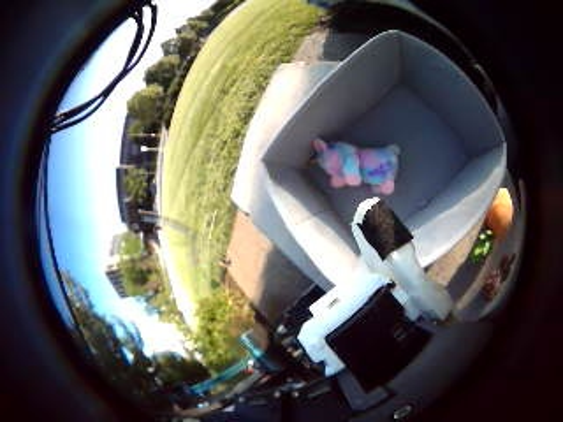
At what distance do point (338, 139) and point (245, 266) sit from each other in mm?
1672

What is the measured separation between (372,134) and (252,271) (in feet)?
5.38

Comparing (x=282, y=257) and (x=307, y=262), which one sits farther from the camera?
(x=282, y=257)

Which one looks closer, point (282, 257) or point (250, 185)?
point (250, 185)

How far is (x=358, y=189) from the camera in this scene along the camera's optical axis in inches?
9.87

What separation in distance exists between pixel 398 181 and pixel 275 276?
1.31m

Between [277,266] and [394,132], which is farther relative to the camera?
[277,266]

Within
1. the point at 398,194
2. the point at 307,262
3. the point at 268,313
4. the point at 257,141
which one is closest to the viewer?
the point at 398,194

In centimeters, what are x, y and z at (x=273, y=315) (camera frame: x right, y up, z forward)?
(-9.3, -131.9, 136.3)

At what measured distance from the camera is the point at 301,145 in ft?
0.73

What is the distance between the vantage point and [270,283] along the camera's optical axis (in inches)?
51.97

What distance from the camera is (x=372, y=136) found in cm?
21.8

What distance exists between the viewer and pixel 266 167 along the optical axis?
0.683 feet

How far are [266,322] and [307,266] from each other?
1810 millimetres

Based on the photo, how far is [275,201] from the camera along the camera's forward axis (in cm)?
19.9

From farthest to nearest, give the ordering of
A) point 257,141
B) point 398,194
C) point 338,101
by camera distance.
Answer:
point 257,141 > point 398,194 > point 338,101

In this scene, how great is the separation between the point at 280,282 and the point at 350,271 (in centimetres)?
123.4

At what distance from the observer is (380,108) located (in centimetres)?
19.2

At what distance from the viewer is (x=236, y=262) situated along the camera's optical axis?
169.3 centimetres

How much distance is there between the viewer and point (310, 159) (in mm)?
275

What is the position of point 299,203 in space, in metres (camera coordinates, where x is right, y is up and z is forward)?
(0.032, 0.008, 0.224)

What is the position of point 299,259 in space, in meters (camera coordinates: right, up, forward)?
(0.056, -0.154, 0.385)

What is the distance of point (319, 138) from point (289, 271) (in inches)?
45.07
